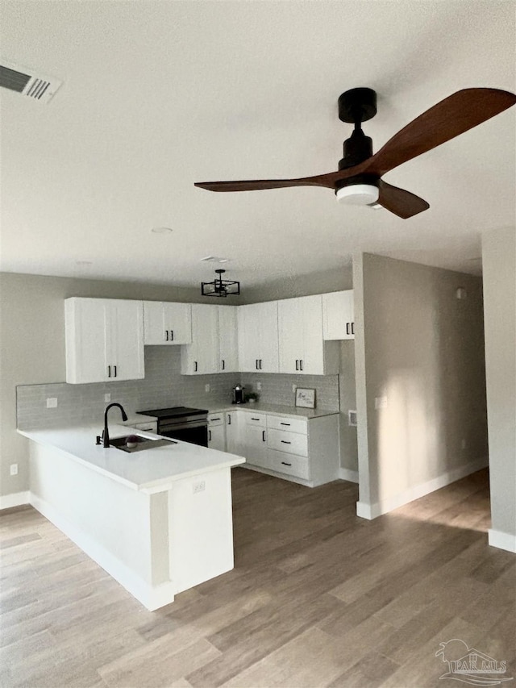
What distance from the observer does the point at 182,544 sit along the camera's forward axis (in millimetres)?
3211

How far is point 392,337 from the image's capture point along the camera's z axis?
4707 mm

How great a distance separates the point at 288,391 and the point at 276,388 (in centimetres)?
25

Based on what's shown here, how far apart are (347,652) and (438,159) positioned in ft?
8.75

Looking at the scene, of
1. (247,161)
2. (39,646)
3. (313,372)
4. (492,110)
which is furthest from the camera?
(313,372)

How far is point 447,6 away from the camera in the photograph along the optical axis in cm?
123

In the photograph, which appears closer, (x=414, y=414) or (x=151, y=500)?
(x=151, y=500)

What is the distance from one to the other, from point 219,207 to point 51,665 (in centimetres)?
282

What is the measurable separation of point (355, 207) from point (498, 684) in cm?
275

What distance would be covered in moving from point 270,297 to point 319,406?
1800 mm

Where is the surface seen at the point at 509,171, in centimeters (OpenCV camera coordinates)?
(133, -91, 239)

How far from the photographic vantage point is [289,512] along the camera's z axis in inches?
184

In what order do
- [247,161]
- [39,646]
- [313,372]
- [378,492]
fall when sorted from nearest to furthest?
[247,161], [39,646], [378,492], [313,372]

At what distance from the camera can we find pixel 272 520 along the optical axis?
14.6 ft

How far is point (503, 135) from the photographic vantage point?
1979 millimetres

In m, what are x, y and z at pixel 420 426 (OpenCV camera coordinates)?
(1.82, 0.92, 5.07)

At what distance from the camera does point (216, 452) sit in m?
3.68

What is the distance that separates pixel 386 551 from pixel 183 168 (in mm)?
3309

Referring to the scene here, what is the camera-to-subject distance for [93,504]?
3777 mm

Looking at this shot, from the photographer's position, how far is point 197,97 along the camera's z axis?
1634 millimetres

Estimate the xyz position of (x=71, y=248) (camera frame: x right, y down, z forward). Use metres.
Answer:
(-1.62, -0.82, 3.91)

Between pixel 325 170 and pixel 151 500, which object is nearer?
pixel 325 170
